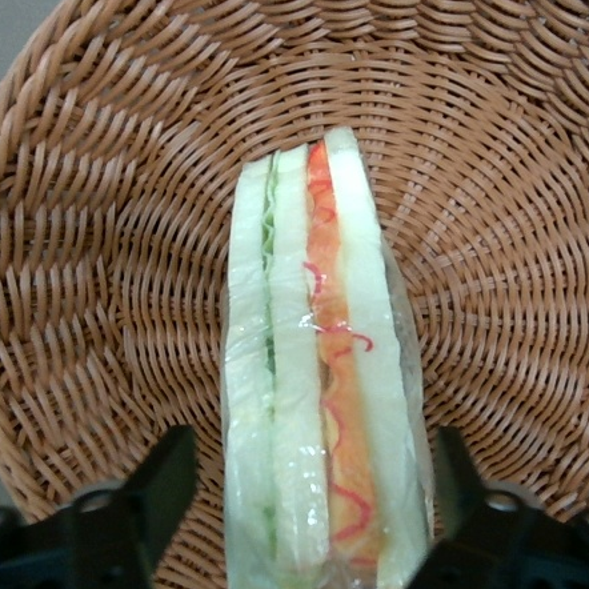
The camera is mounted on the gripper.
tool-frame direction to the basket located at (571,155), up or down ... up
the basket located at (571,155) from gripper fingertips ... 15 cm
